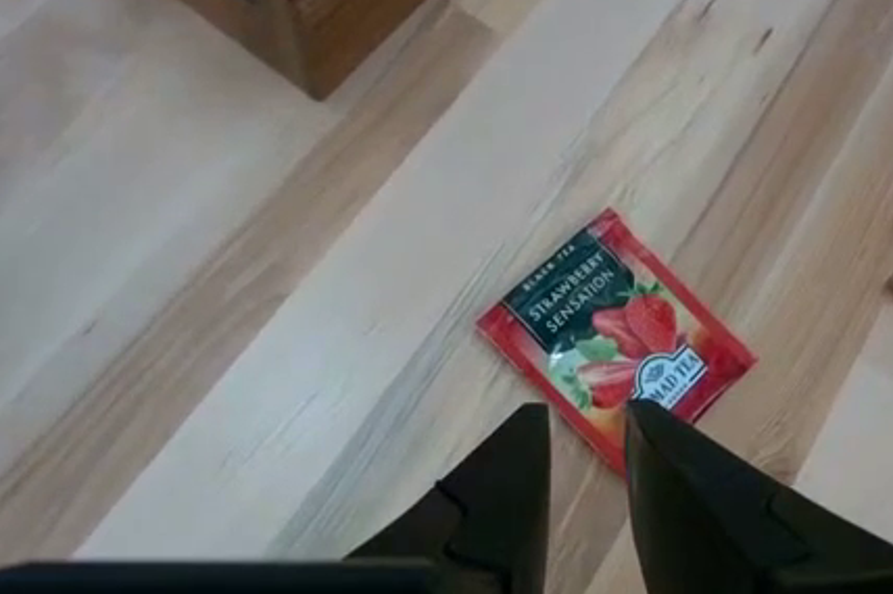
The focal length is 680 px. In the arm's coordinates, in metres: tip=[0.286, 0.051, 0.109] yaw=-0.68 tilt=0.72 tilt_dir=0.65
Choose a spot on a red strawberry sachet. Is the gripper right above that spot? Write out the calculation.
Red strawberry sachet: pixel (614, 336)
Going straight down, the gripper lands at: (491, 497)
Error right in the image ≈ 0.040 m
Error up in the image ≈ 0.053 m
Image right, in the arm's axes = (cos(yaw), sin(yaw)) = (cos(-0.68), sin(-0.68)) = (0.778, -0.629)
Image up, in the arm's axes = (-sin(yaw), cos(yaw)) = (0.629, 0.778)
Move = error right × image right + error up × image up = 0.040 × (0.778, -0.629) + 0.053 × (0.629, 0.778) = (0.064, 0.016) m
Target = tip + move = (0.286, 0.051) + (0.064, 0.016) = (0.350, 0.067) m
Distance to move = √(0.064² + 0.016²) = 0.066 m
Lined up (within 0.02 m)? 0.066 ≥ 0.02, so no
